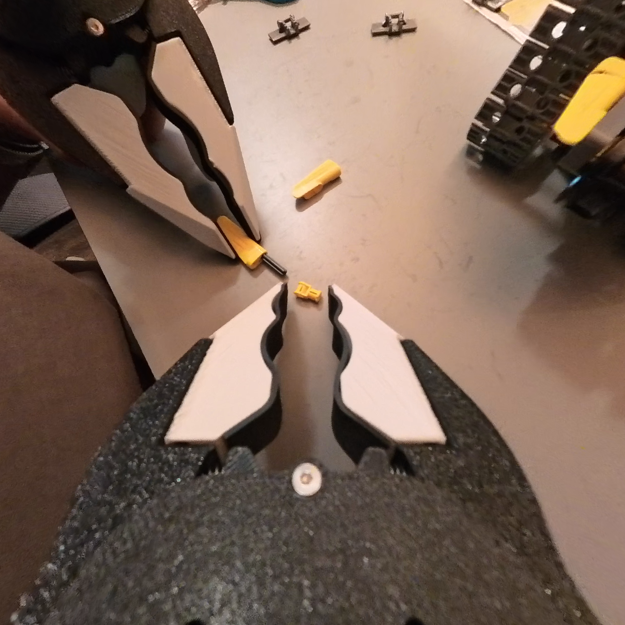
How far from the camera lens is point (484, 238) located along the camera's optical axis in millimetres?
166

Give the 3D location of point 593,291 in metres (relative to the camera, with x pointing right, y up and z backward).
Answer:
(0.161, 0.012, -0.151)

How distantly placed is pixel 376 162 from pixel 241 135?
109mm

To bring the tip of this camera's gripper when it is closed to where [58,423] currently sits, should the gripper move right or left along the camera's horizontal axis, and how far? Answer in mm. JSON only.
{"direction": "left", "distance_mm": 106}

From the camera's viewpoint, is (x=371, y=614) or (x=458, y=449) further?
(x=458, y=449)

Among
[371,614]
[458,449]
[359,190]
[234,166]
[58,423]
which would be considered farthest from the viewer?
[359,190]

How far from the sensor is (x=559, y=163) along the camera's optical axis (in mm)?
109

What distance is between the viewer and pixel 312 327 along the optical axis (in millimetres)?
159

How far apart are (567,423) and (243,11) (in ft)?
1.359

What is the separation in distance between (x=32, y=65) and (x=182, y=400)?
6.06 inches

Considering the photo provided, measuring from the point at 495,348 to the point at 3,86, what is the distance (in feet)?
0.841

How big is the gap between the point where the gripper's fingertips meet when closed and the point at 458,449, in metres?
0.108

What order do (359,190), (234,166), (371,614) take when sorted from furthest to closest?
(359,190), (234,166), (371,614)

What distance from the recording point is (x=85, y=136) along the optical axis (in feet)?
0.395

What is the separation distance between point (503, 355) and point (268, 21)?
34.4 cm

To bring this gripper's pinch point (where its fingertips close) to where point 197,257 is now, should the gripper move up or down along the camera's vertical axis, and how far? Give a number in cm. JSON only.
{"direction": "up", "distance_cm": 2.3}

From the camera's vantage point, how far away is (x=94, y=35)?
4.48 inches

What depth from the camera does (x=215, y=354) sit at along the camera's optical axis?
0.088 metres

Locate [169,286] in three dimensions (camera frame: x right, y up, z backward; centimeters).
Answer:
(-9.5, 1.7, -17.4)

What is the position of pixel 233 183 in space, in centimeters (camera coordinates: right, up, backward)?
(-4.6, 7.6, -15.4)

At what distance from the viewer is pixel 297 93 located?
8.48 inches

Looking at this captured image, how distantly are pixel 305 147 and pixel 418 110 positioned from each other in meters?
0.090

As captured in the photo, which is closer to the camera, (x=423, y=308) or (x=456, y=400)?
(x=456, y=400)

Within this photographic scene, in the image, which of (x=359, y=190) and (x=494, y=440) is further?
(x=359, y=190)

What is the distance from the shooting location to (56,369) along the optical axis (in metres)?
0.122

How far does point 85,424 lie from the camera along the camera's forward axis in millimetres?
115

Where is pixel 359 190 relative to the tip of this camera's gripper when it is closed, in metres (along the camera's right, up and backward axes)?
(0.033, 0.071, -0.031)
